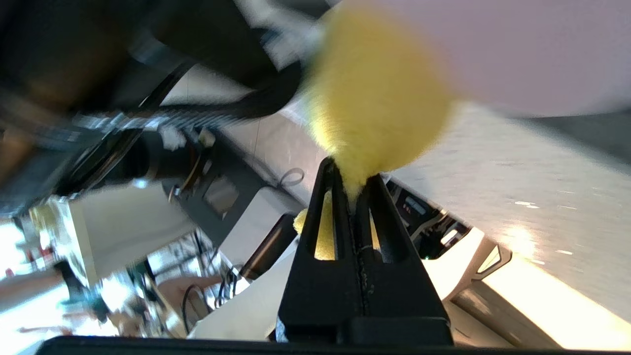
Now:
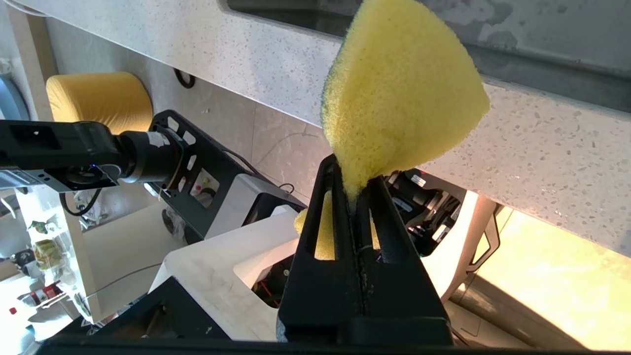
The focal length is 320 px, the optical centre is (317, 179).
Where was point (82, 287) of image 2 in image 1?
[78, 250]
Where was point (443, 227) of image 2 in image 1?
[454, 232]
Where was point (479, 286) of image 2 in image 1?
[478, 288]
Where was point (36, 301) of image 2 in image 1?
[30, 258]
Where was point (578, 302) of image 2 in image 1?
[576, 316]
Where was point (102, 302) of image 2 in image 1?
[98, 267]
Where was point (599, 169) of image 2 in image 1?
out of view
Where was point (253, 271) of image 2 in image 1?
hidden
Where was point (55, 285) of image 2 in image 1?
[51, 245]
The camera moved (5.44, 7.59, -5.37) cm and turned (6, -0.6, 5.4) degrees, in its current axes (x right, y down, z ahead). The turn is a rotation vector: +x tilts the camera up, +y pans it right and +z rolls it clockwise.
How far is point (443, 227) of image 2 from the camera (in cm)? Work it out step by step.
In image 1: (454, 232)
Lens distortion: small
Without the rotation = (454, 232) rotated by (-6, 0.6, -5.4) degrees = (467, 254)
Disparity in y = 254 − 227 = 27 px
Pixels from centre = 254 − 179 = 75 px
Depth = (focal length × move down − pixels from centre × move ahead) / disparity = (320 × 7.59 − 75 × (-5.37)) / 27 = (2428.8 − (-402.75)) / 27 = 2831.55 / 27 = 104.9 cm
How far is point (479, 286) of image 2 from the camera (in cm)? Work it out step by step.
In image 1: (478, 288)
Lens distortion: small
Without the rotation = (478, 288) rotated by (-6, 0.6, -5.4) degrees = (500, 311)
Disparity in y = 311 − 286 = 25 px
Pixels from centre = 311 − 179 = 132 px
Depth = (focal length × move down − pixels from centre × move ahead) / disparity = (320 × 7.59 − 132 × (-5.37)) / 25 = (2428.8 − (-708.84)) / 25 = 3137.64 / 25 = 125.5 cm
